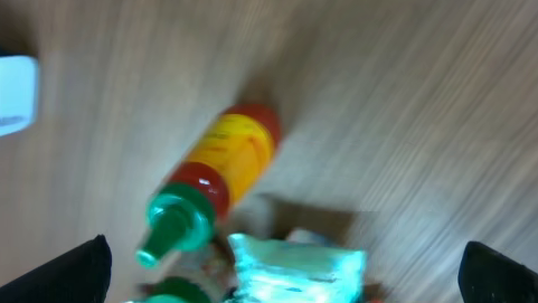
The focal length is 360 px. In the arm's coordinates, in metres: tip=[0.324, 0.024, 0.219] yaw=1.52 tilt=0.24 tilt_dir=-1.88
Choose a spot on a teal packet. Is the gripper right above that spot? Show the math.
Teal packet: at (300, 277)
Spot straight below the gripper: (350, 71)
Offset right in the picture ~ -0.027 m
Offset up in the picture ~ -0.174 m
Picture right, in the arm's axes = (cos(yaw), sin(yaw)) = (cos(1.52), sin(1.52)) = (0.051, 0.999)
Picture up, in the arm's axes = (-sin(yaw), cos(yaw)) = (-0.999, 0.051)
Move = offset right * picture right + offset up * picture up = -0.027 * (0.051, 0.999) + (-0.174) * (-0.999, 0.051) = (0.172, -0.036) m
New position = tip + move = (0.324, 0.024) + (0.172, -0.036) = (0.496, -0.012) m
Length of the move = sqrt(0.172**2 + (-0.036)**2) = 0.176 m
Lined up (within 0.02 m)? 0.176 >= 0.02, so no
